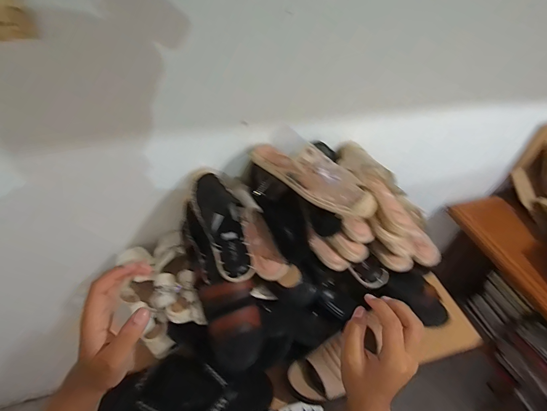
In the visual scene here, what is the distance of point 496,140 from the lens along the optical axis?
1042mm

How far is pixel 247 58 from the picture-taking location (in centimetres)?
58.0

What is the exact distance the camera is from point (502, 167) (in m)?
1.089

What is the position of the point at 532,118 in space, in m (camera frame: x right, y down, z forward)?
(0.791, -0.266, 0.979)

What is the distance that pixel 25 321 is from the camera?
1007mm

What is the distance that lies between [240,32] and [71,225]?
85.5 centimetres

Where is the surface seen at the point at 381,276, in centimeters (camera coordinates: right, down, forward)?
(22.4, 14.6, 66.2)

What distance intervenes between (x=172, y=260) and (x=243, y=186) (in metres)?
0.233

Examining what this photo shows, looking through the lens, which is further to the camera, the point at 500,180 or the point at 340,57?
the point at 500,180

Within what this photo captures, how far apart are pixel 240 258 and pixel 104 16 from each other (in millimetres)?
446

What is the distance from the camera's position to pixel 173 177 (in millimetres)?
693

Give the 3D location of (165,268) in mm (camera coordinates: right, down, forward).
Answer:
(-239, 141, 712)

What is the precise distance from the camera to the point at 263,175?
2.165 feet

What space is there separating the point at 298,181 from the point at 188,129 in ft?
0.797

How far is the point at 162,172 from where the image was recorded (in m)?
0.681

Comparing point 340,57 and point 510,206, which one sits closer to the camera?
point 340,57

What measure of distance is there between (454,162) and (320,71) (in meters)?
0.711

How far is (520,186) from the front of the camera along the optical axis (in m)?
1.107

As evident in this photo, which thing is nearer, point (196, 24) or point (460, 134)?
point (196, 24)

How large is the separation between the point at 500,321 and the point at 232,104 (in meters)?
1.578

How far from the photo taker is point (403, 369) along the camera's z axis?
1.000 feet

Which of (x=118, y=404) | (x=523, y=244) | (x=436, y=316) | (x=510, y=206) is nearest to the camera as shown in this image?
(x=118, y=404)

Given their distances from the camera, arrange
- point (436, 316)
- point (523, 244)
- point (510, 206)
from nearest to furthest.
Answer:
point (436, 316) < point (523, 244) < point (510, 206)
